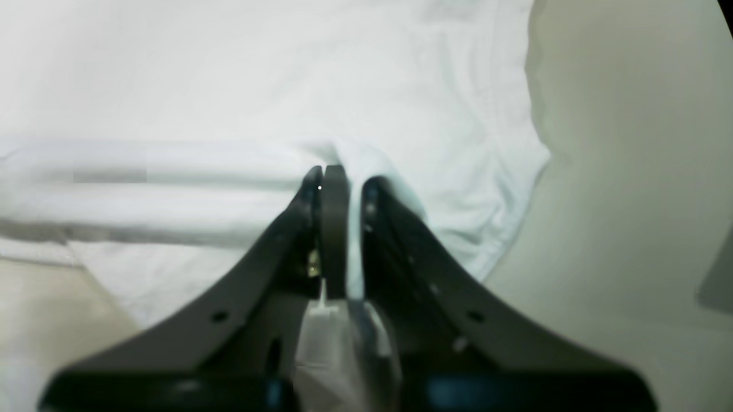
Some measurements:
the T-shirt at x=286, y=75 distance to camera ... 8.1 in
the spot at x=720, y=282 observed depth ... 8.2 in
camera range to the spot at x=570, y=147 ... 8.4 in
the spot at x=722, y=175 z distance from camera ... 8.7 in
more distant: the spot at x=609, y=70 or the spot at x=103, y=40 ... the spot at x=609, y=70
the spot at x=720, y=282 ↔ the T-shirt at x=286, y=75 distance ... 12.7 in
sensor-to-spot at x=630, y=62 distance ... 9.0 in
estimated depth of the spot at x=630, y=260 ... 8.1 in
